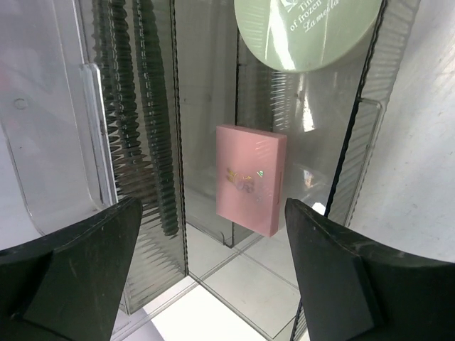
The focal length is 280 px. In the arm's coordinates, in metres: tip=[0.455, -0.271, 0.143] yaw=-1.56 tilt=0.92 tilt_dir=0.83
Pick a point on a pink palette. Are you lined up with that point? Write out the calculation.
Pink palette: pixel (250, 154)
Where the gripper would land if lowered vertically: (268, 181)
Gap right in the picture ≈ -0.014 m
Gap up in the picture ≈ 0.016 m
Picture right, in the arm's axes = (cos(yaw), sin(yaw)) = (cos(-1.56), sin(-1.56)) = (0.011, -1.000)
Picture up, in the arm's axes = (-sin(yaw), cos(yaw)) = (1.000, 0.011)
Move = gap right · picture right + gap up · picture up = -0.014 · (0.011, -1.000) + 0.016 · (1.000, 0.011) = (0.016, 0.014) m
New position = tip + move = (0.455, -0.271) + (0.016, 0.014) = (0.471, -0.257) m
Length of the move = √(0.016² + 0.014²) = 0.021 m
Lined up (within 0.02 m)? 0.021 ≥ 0.02, so no
